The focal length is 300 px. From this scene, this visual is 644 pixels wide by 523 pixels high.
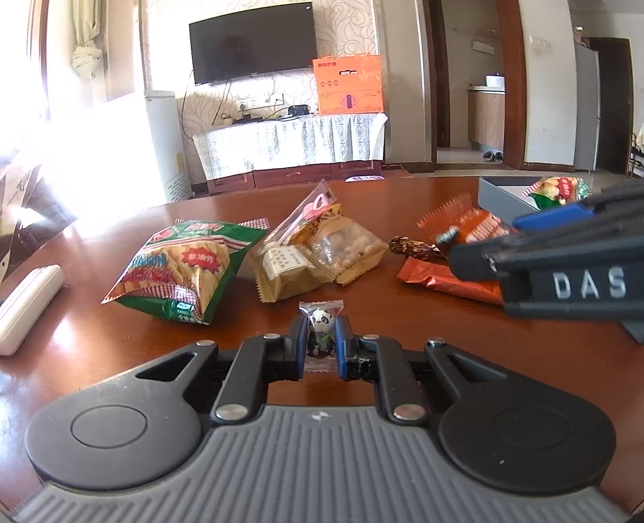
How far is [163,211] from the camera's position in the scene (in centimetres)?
53.0

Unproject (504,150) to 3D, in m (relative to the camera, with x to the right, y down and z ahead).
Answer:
(2.010, -1.093, 2.705)

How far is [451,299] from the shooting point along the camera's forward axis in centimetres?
23.7

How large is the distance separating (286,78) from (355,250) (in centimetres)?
238.0

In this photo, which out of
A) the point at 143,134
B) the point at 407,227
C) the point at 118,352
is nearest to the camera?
the point at 118,352

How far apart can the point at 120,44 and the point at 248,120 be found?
1634mm

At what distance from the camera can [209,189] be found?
2.165 metres

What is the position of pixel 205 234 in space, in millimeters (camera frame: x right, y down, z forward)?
(-100, -14, 246)

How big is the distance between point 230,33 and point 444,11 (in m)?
2.973

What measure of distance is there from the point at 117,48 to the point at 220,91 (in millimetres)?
1279

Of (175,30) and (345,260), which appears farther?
(175,30)

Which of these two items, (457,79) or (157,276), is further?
(457,79)

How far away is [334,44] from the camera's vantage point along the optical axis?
80.41 inches

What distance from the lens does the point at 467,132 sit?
3.661m

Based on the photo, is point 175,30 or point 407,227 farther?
point 175,30

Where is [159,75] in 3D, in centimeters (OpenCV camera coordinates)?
(-144.8, -157.1, 206.9)

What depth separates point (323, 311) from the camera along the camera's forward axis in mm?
153

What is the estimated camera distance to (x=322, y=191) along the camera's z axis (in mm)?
291

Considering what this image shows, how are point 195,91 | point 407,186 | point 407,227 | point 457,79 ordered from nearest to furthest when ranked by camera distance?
point 407,227 < point 407,186 < point 195,91 < point 457,79

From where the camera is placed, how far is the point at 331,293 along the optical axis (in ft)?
0.865

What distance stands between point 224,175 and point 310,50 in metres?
1.216

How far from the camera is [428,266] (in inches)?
10.69

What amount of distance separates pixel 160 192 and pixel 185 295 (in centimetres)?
201.3
